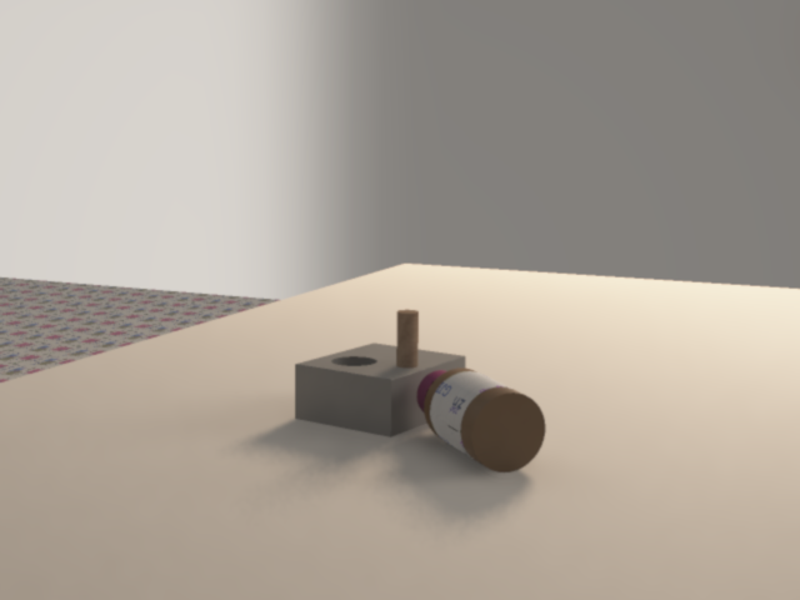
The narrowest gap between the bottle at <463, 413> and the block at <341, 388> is 5 mm.
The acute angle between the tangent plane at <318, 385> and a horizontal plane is 90°.
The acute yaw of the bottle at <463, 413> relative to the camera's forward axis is 22°.
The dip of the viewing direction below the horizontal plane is 9°.
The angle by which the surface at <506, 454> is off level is 90°.
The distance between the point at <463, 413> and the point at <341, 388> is 109 mm.
